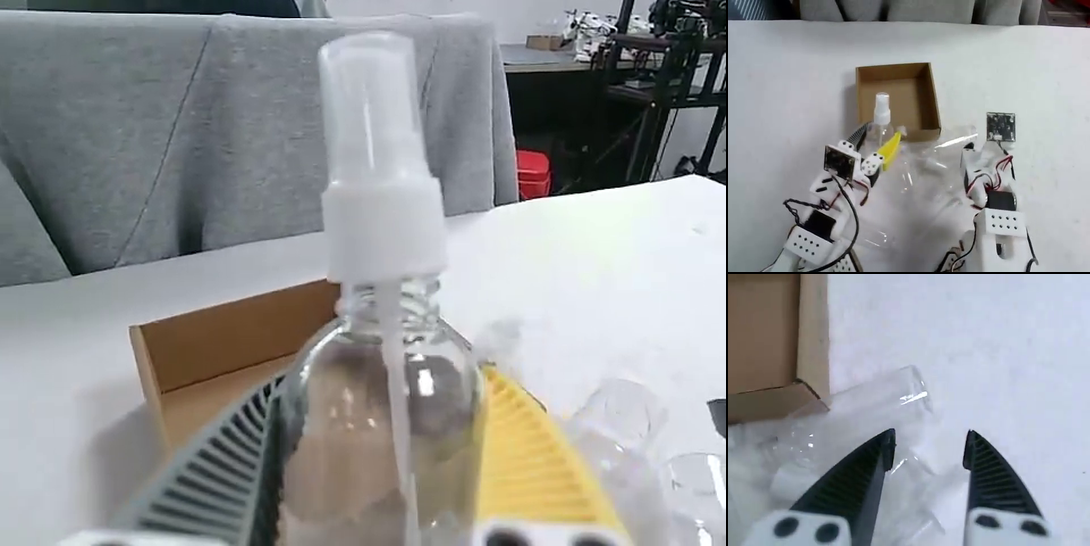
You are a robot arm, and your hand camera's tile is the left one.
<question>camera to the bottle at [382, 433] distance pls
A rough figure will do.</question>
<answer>Somewhere near 9 centimetres.</answer>
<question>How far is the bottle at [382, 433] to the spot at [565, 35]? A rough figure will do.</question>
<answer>Somewhere around 231 centimetres.</answer>
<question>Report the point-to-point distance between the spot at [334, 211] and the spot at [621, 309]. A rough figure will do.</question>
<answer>About 36 centimetres, straight-line.</answer>
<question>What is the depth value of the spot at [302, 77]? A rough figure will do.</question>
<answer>I'd say 41 centimetres.</answer>
